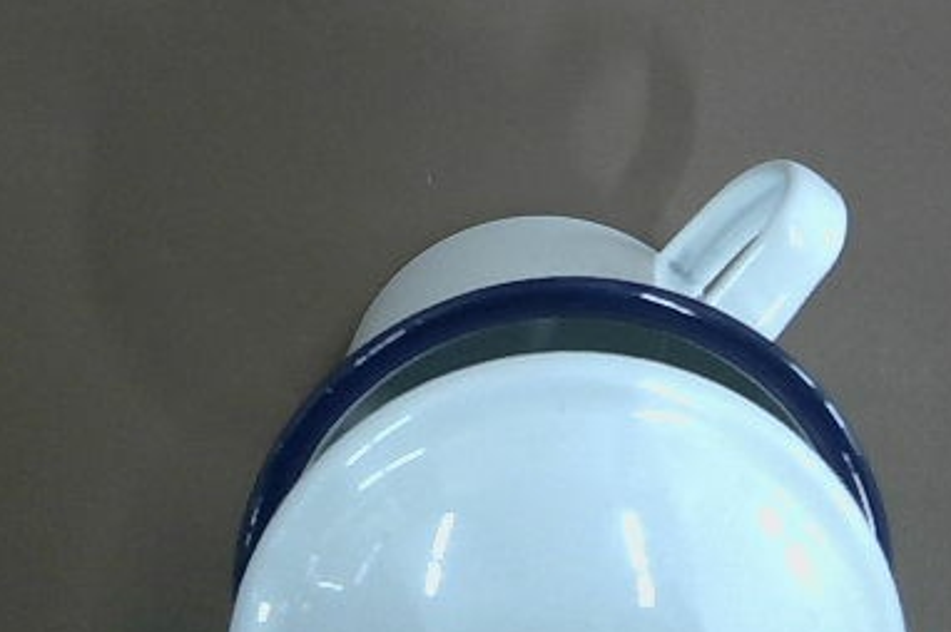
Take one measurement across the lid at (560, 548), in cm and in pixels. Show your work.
Real size ≈ 9.0 cm
Edges: (255, 548), (880, 548)
Size in the image = 880 - 255 = 625 px
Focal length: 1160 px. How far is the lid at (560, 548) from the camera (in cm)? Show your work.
Distance = focal length × real size / size in the image = 1160 × 9.0 / 625 = 16.7 cm
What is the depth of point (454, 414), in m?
0.159
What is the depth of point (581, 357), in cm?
16.2
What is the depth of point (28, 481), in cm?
28.8
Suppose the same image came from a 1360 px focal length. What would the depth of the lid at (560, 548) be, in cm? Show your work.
Distance = focal length × real size / size in the image = 1360 × 9.0 / 625 = 19.6 cm
